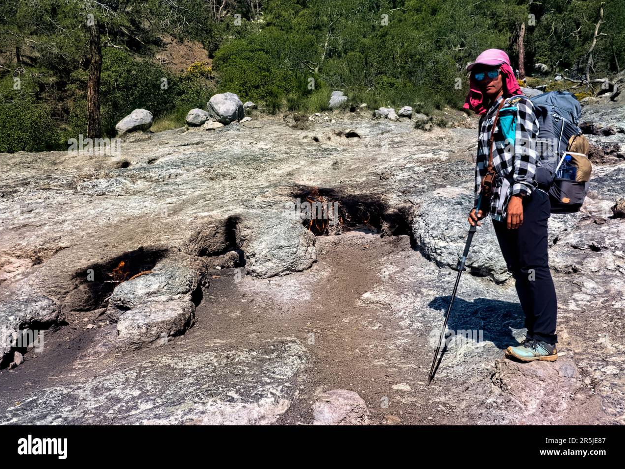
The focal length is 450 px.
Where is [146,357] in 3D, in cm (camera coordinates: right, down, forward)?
(-155, 114, 420)

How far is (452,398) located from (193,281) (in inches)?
128

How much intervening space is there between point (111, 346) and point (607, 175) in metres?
6.51

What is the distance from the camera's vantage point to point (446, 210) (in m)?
5.53

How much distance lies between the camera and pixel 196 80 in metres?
17.0

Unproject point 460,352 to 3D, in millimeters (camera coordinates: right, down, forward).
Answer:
(1164, 928, 3551)

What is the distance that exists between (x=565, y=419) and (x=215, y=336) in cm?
311

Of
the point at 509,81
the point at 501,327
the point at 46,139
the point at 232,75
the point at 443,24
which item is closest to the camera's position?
the point at 509,81

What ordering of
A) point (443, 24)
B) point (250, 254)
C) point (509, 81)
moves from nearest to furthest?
point (509, 81)
point (250, 254)
point (443, 24)

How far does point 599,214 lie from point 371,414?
3.95 meters

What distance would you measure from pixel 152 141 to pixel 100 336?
619 centimetres

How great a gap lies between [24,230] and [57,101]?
12282 millimetres

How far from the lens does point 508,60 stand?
2.95 meters

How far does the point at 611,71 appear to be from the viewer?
18913mm

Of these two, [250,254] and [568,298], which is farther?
[250,254]

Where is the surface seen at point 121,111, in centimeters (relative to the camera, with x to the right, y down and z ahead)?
(-605, -390, 1426)

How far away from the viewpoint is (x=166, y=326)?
15.0ft

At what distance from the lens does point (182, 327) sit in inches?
186

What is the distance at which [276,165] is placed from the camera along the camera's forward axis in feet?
26.1

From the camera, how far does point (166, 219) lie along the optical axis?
624cm

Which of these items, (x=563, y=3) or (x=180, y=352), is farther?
(x=563, y=3)

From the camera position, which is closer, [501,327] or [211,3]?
[501,327]

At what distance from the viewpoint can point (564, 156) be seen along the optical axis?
286cm
